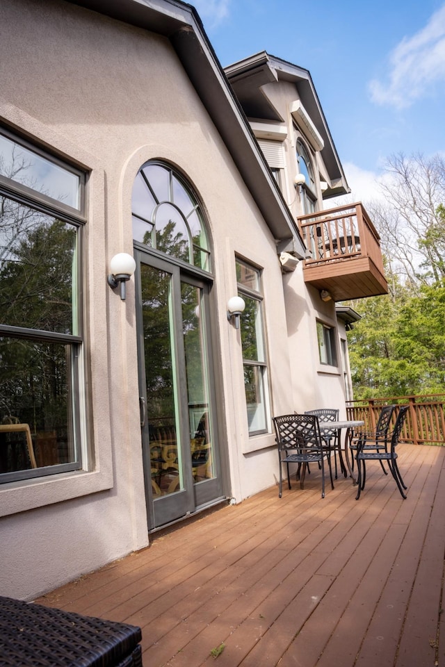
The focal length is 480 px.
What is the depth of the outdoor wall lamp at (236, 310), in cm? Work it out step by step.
Edges: (240, 297), (233, 326)
Real span ≈ 38.0 cm
Span in the image = √((240 − 233)² + (326 − 297)²) = 30 px
Depth = focal length × real span / span in the image = 480 × 38.0 / 30 = 608.0 cm
